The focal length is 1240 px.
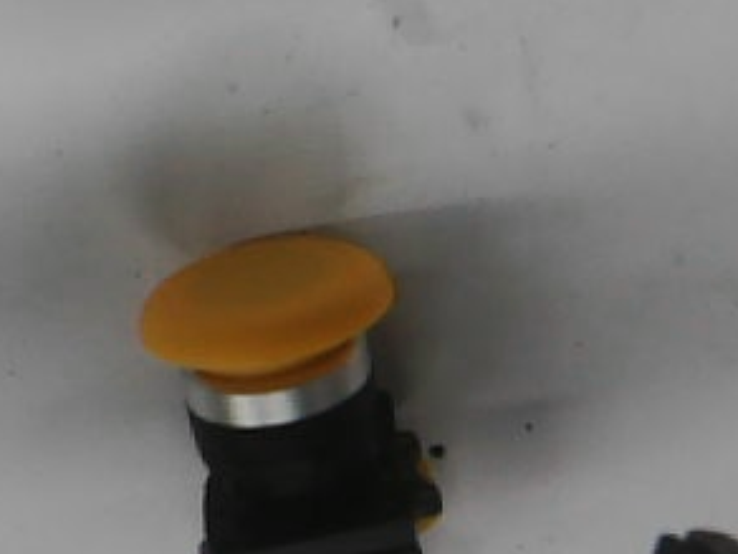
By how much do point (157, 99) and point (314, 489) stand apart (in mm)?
64

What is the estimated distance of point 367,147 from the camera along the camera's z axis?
0.20 meters

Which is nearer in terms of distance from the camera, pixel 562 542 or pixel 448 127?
pixel 448 127

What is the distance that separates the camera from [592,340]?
0.21 meters

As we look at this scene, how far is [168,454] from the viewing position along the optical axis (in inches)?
8.07

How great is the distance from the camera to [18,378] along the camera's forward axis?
0.20m

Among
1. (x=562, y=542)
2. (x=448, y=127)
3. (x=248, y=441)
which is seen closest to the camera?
(x=248, y=441)

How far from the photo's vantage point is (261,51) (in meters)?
0.19

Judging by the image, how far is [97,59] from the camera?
189 mm

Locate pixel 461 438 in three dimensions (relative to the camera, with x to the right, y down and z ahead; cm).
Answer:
(1.6, 2.8, 21.3)

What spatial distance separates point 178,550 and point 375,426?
47mm

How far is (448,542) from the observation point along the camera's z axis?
0.22 metres

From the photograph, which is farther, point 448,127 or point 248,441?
point 448,127

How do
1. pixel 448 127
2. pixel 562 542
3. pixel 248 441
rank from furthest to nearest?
pixel 562 542
pixel 448 127
pixel 248 441

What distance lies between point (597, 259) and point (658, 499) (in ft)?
0.15

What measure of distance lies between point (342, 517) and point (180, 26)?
0.08 metres

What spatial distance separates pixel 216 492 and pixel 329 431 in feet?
0.07

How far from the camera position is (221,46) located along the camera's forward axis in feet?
0.63

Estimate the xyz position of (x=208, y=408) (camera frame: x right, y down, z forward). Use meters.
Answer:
(-0.023, 0.019, 0.177)

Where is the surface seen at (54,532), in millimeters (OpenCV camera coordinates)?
(-53, 43, 205)

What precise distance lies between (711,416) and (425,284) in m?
0.06

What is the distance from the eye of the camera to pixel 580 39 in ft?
0.65
